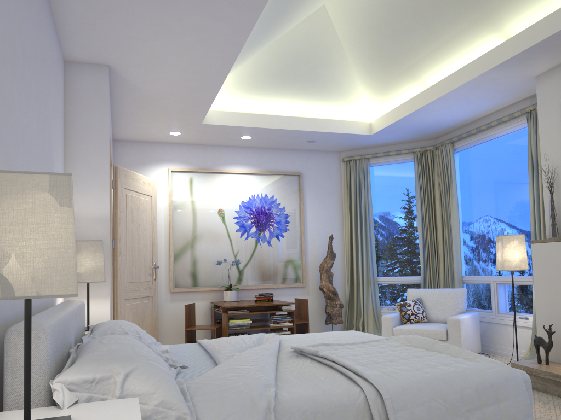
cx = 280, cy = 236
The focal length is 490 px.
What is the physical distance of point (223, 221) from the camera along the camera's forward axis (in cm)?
589

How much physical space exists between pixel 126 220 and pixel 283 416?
364cm

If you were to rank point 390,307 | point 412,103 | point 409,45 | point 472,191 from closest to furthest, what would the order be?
point 409,45
point 412,103
point 472,191
point 390,307

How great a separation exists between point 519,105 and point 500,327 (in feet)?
7.31

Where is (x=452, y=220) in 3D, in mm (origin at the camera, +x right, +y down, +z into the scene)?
(1978, -183, 5570)

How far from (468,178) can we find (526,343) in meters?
1.91

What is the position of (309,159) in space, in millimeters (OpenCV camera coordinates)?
(375, -993, 6322)

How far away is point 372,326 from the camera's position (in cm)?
610

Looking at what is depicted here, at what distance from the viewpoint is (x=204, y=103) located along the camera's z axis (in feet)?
14.6

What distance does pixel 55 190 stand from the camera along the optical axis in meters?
1.06

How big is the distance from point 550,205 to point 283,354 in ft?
8.65

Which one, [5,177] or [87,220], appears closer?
[5,177]

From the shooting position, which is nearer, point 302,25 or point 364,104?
point 302,25

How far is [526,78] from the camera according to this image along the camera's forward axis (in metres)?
4.08

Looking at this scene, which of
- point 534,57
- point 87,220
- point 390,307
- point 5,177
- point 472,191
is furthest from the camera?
point 390,307

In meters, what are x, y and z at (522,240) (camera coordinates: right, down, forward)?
(2.14, 0.04, 4.30)

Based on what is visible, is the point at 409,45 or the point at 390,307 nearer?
the point at 409,45

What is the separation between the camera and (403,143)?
20.0 ft

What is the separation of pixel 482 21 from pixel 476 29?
0.10 meters

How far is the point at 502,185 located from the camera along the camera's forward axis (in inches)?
198

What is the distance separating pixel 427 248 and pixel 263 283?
6.71 ft

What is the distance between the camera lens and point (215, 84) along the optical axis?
4.01 meters

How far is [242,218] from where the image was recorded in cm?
597
